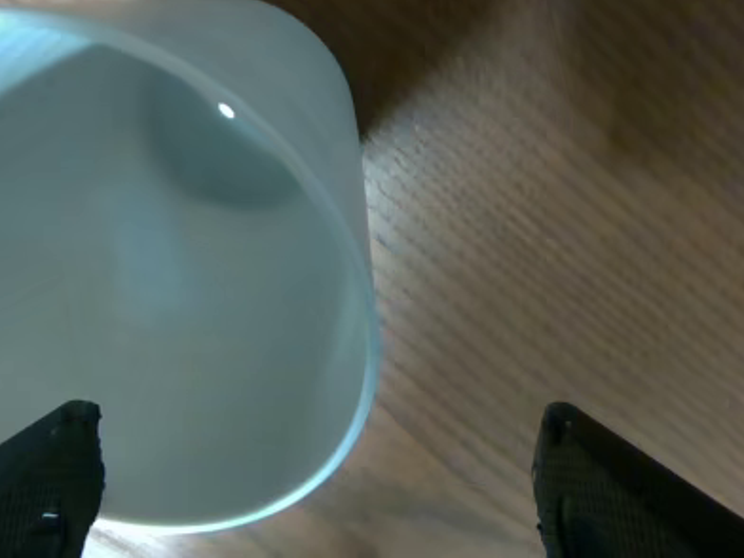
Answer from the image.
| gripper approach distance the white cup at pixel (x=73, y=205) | 1.8 inches |
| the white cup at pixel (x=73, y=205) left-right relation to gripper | left |
